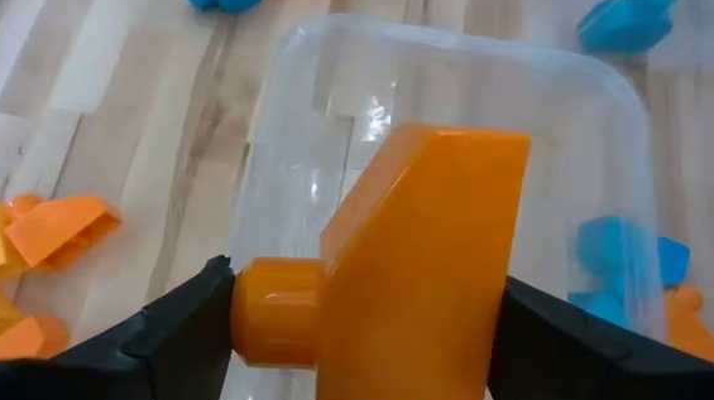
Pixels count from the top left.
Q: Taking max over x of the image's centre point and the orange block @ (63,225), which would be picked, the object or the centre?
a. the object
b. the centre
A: b.
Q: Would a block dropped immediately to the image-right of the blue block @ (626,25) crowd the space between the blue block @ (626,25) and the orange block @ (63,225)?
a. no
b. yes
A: a.
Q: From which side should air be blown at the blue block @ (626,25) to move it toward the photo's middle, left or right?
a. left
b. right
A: b.
